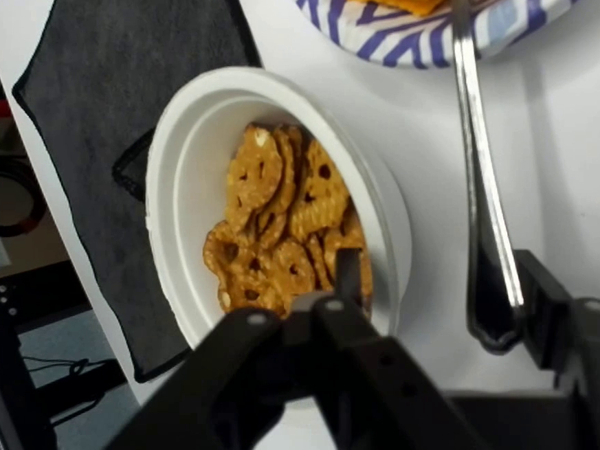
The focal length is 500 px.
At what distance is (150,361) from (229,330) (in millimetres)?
363

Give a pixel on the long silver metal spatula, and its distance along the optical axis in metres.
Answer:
[484,152], 0.140 metres

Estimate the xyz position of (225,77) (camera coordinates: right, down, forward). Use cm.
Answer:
(-2.9, -5.9, 20.3)

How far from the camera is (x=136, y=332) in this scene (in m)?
0.453

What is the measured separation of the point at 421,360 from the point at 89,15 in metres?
0.343

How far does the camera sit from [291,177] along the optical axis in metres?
0.218

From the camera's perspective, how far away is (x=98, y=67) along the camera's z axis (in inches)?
15.59

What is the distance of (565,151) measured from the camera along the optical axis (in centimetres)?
17.0

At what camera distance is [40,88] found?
479 millimetres

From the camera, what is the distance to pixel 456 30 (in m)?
0.148

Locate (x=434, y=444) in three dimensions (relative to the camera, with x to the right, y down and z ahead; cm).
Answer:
(1.9, 3.2, 7.2)

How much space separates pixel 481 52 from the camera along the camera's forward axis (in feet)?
0.492

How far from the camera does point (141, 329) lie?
44.3cm

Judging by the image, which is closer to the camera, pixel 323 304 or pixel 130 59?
pixel 323 304

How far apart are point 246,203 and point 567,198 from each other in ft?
0.450

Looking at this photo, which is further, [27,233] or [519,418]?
[27,233]

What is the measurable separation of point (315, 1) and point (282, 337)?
0.430ft

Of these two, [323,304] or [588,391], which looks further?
[323,304]
